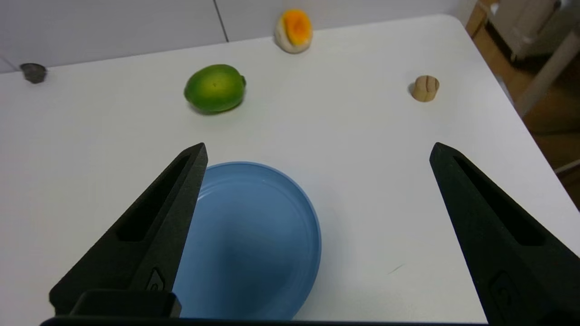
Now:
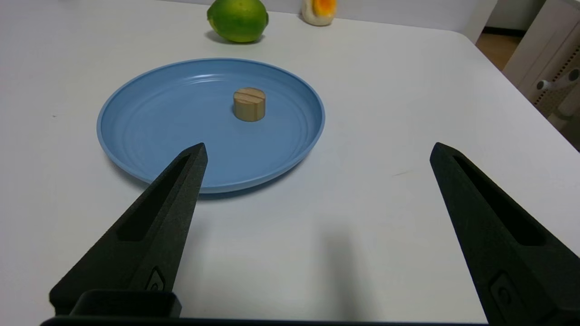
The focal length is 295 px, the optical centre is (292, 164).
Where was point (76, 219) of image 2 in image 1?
out of view
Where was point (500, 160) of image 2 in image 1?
hidden
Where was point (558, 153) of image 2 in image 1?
[548, 201]
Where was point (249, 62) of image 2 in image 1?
[240, 164]
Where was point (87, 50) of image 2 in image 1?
[87, 163]
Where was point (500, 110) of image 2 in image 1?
[494, 146]
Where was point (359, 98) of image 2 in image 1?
[351, 167]
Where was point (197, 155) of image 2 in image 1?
on the gripper
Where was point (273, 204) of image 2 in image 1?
out of view
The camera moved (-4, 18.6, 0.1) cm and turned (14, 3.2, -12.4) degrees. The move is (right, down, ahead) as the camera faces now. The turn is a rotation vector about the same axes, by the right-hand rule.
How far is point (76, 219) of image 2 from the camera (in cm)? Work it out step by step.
Same point in image 1: out of view, so can't triangulate
Depth ≈ 20.6 cm
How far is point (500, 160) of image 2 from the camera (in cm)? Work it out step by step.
Same point in image 1: hidden, so can't triangulate
Depth ≈ 29.1 cm
